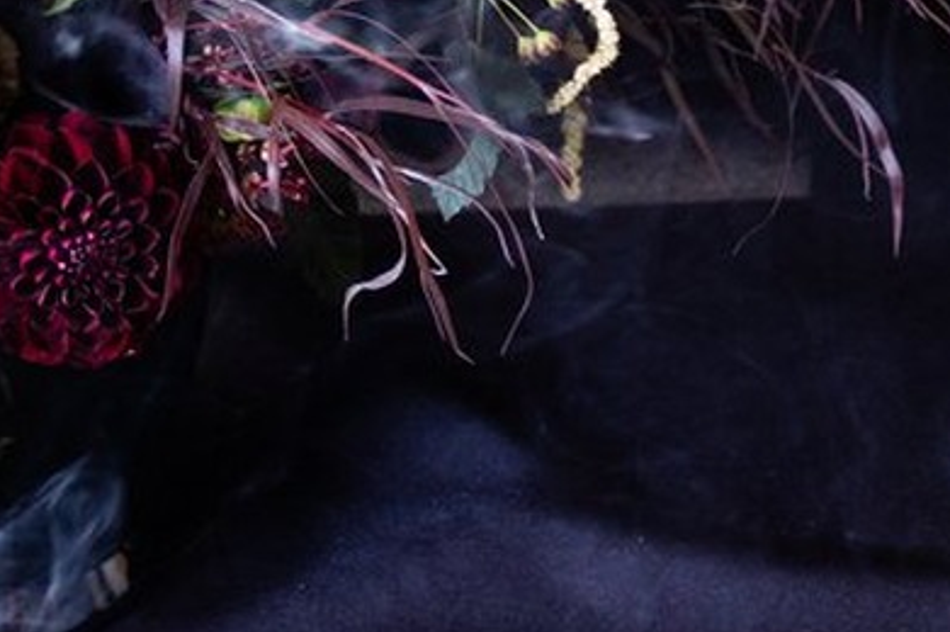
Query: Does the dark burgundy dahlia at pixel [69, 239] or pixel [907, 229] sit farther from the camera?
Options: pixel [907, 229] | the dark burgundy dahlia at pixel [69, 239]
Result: pixel [907, 229]
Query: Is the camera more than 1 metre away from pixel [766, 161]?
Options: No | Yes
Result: Yes
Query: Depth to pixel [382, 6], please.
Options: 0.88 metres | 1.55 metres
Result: 1.55 metres
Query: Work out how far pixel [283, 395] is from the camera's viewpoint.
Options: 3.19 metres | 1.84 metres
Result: 1.84 metres
